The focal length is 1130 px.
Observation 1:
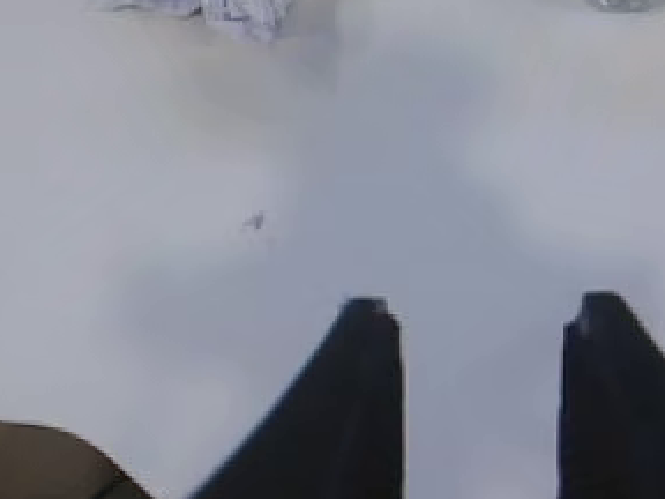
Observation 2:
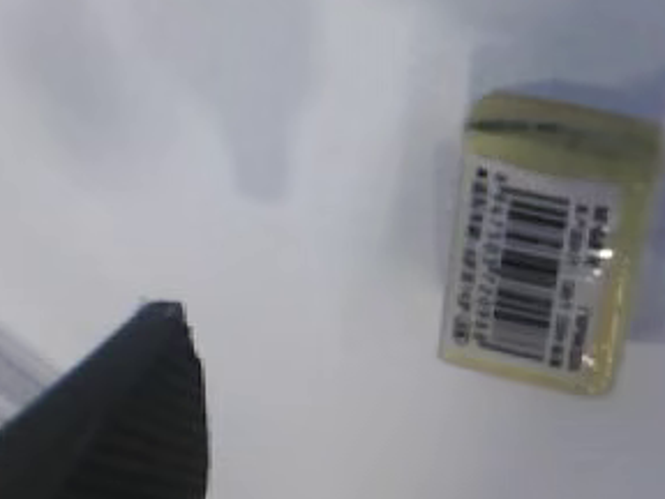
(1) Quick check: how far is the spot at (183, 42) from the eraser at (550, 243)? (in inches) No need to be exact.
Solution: 2
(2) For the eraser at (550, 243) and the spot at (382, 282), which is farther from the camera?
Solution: spot at (382, 282)
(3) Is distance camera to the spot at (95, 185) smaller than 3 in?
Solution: no
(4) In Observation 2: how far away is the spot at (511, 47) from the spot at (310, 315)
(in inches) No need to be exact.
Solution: 2
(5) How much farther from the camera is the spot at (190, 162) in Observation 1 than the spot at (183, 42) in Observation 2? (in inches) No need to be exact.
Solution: 11
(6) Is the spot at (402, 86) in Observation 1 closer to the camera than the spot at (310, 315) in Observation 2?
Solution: no
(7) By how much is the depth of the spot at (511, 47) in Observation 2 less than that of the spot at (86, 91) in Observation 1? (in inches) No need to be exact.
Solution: 12
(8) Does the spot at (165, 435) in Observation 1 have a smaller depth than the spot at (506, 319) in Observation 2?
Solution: no
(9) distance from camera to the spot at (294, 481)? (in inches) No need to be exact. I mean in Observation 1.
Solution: 3
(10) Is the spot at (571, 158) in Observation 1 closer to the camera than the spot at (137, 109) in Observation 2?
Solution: no
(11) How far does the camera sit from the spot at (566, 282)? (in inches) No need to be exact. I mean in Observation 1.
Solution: 15
